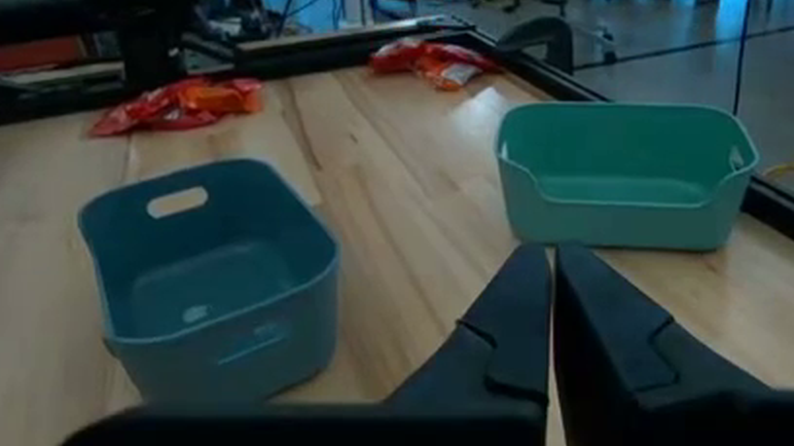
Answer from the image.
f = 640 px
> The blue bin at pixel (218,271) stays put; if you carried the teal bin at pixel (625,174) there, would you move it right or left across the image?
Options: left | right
left
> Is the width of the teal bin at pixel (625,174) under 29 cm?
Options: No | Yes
Yes
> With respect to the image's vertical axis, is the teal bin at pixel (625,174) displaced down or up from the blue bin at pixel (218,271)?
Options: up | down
up
